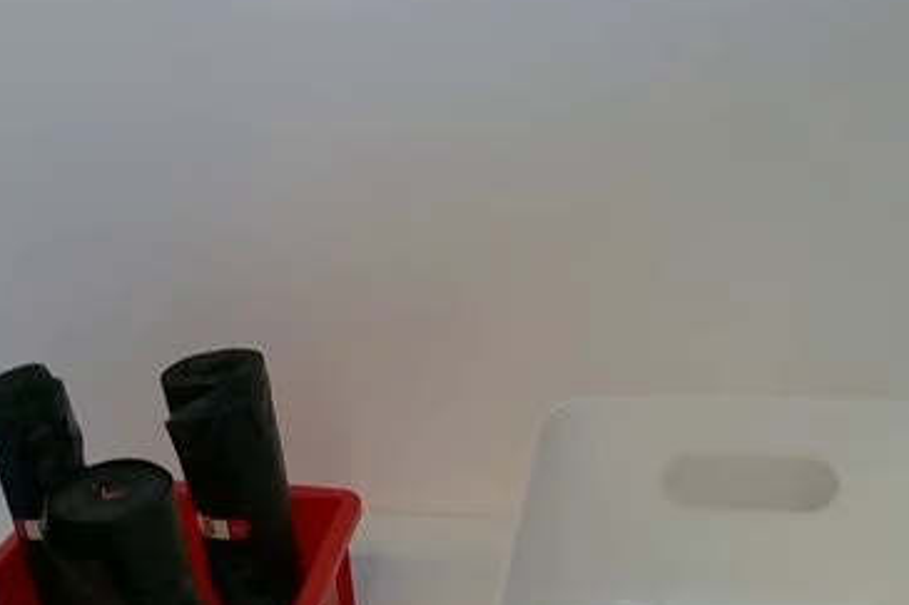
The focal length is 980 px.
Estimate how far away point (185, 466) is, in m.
0.440
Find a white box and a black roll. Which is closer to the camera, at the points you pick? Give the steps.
White box: pixel (825, 598), depth ≈ 47.4 cm
Black roll: pixel (217, 389), depth ≈ 42.5 cm
Comparison: 42.5 < 47.4
Closer to the camera: black roll
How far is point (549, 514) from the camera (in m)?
0.465
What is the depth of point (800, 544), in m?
0.471
